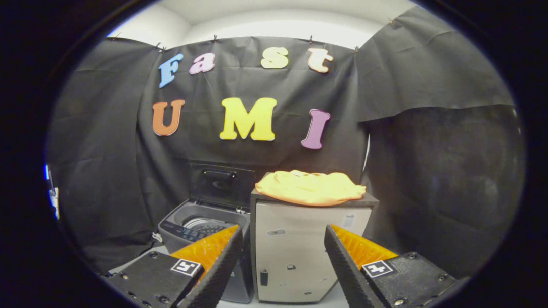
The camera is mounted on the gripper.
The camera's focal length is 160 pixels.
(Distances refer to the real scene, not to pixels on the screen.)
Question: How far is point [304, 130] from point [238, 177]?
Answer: 54.7 centimetres

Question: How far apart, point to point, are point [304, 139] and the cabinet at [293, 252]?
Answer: 77.1 centimetres

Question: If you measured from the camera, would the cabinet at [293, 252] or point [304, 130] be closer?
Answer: the cabinet at [293, 252]

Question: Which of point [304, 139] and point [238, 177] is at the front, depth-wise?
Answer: point [238, 177]

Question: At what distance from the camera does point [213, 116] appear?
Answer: 101.5 centimetres

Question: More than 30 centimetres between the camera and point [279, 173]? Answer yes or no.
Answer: yes

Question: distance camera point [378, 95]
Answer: 67.9 centimetres

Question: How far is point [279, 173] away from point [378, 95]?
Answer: 69.8 centimetres

